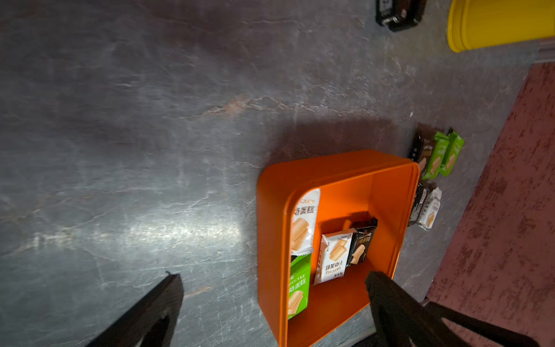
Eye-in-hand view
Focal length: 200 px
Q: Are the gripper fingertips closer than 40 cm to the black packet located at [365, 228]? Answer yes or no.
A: yes
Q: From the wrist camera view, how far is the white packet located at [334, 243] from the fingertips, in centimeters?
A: around 17.9 cm
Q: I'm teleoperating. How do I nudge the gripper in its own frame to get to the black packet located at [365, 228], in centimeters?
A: right: 12.7 cm, then down: 10.3 cm, then forward: 15.1 cm
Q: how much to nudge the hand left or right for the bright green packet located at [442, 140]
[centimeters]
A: right: 28.5 cm
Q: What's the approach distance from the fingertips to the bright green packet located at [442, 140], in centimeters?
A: around 25.8 cm
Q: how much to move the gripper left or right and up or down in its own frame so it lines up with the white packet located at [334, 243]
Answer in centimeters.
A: right: 7.6 cm, then down: 10.4 cm
